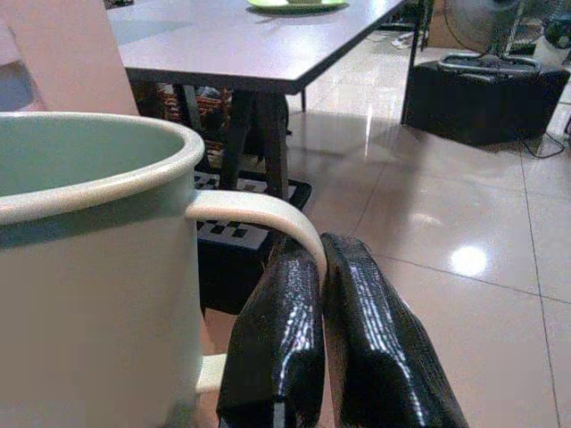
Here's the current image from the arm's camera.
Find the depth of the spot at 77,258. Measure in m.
0.075 metres
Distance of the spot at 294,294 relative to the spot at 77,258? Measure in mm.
46 millimetres
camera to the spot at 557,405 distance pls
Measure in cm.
78.4 centimetres
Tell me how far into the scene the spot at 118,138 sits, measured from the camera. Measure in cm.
12.9 centimetres
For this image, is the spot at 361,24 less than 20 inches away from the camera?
No
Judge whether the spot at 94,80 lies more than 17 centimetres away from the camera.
Yes
